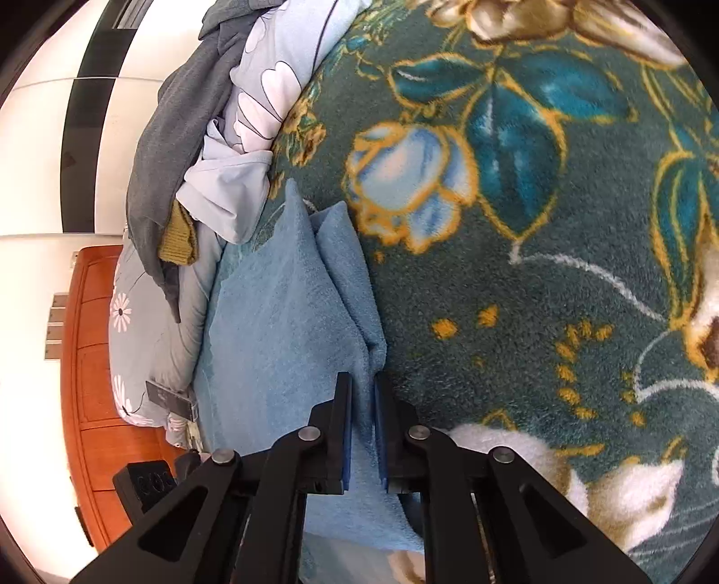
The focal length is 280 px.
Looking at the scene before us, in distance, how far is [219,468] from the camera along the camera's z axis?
0.063 metres

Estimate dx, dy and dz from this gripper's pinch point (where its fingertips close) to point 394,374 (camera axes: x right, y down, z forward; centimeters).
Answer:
(1.5, -0.7, -0.6)

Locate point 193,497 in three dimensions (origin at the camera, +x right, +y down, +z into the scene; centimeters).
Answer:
(-4.5, 5.1, 5.2)

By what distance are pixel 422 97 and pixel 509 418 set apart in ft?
0.470

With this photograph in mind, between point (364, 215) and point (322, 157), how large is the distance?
2.55 inches

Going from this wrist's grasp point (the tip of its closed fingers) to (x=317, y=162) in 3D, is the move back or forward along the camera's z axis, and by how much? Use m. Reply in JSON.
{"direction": "forward", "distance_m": 0.037}

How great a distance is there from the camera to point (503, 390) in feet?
0.274

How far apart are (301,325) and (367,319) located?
0.043m

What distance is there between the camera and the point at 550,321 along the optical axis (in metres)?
0.072

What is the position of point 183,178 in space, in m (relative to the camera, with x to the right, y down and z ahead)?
(-0.202, -0.150, 0.245)

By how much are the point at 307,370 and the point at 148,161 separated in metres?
0.311

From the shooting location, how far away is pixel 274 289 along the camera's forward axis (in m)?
0.184

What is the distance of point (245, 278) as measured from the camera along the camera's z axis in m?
0.230

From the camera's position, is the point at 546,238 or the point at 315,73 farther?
the point at 315,73

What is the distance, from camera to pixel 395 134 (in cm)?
11.7

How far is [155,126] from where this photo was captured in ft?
0.670

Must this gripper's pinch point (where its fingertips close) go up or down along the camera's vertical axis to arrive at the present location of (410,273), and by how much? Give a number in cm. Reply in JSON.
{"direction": "up", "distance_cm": 5.1}

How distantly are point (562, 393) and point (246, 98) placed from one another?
0.988 feet

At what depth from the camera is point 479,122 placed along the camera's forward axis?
0.274 feet

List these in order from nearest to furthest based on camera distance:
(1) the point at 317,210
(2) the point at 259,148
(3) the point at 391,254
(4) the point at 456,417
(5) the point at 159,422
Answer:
(4) the point at 456,417 → (3) the point at 391,254 → (1) the point at 317,210 → (2) the point at 259,148 → (5) the point at 159,422

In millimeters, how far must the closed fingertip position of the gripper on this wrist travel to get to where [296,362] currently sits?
48

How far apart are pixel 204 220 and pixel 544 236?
29.0 centimetres

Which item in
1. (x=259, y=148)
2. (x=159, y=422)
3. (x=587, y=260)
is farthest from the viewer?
(x=159, y=422)

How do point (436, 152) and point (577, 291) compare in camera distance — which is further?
point (436, 152)

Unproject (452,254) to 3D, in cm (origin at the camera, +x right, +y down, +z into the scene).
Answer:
(3.5, -2.1, 10.0)

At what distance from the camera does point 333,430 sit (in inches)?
3.41
